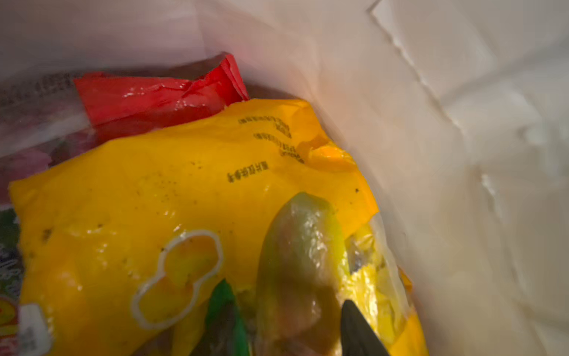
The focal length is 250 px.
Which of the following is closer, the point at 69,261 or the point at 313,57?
the point at 69,261

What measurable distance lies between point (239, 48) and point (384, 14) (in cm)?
7.2

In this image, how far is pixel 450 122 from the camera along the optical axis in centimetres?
7.6

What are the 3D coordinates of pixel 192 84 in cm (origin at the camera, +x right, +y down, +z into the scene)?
(-4.4, -4.2, 11.9)

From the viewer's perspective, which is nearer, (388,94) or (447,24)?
(447,24)

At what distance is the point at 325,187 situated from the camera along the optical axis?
0.104 meters

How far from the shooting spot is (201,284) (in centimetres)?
8.6

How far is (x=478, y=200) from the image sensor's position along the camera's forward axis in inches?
3.24

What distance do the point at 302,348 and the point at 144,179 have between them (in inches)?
3.03

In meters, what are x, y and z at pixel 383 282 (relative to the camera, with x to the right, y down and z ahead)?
(0.044, 0.043, 0.110)

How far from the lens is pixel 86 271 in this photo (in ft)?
0.244

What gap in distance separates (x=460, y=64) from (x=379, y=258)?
0.076 metres

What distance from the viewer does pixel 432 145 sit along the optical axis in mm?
86

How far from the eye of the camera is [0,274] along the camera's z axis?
11.3cm

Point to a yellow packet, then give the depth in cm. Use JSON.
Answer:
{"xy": [162, 189], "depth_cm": 8.5}

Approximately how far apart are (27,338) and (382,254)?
0.401 feet

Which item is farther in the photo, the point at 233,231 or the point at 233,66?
the point at 233,66

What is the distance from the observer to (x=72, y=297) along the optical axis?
0.073 m
